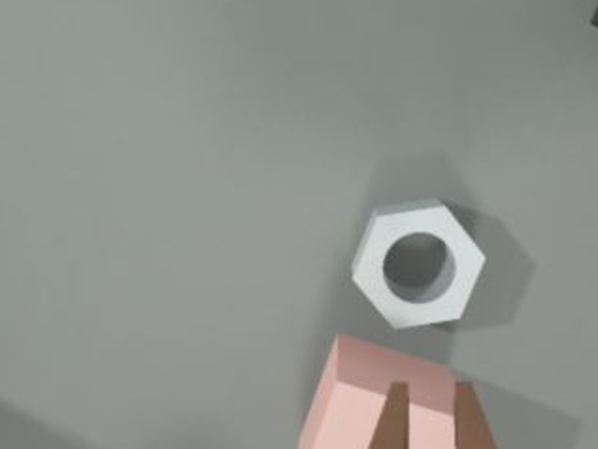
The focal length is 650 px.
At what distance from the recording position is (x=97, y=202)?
0.197 metres

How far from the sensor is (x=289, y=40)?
0.185 metres

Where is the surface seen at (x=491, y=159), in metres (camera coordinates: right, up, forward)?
(0.057, 0.019, 0.187)

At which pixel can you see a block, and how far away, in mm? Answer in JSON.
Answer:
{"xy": [355, 427], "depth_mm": 165}

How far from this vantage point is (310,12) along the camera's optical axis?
0.183 meters

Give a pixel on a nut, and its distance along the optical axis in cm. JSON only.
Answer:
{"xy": [431, 295], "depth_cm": 18.3}

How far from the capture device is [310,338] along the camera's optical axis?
20.0 centimetres

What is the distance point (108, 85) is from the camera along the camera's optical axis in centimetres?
19.1

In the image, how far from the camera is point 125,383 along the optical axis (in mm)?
206

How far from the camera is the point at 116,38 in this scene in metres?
0.188

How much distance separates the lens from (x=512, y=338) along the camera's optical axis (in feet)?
0.642
